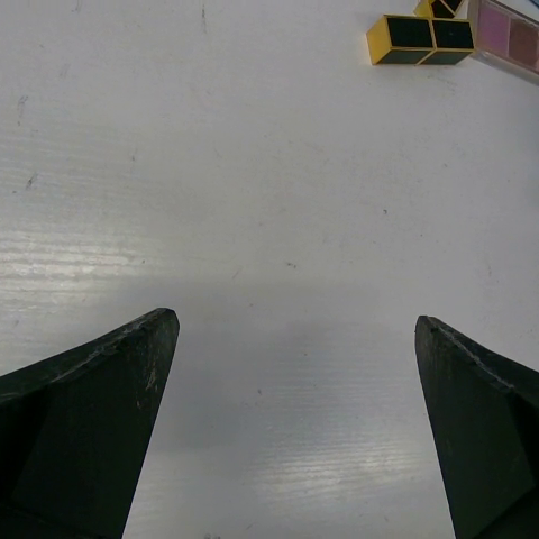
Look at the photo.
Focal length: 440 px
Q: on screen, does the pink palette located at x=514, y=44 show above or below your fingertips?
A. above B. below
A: A.
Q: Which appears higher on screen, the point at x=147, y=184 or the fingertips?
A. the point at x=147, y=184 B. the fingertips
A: A.
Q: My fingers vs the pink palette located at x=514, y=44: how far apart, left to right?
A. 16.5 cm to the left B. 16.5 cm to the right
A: B.
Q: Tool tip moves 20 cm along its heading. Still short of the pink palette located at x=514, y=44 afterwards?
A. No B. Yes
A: B.
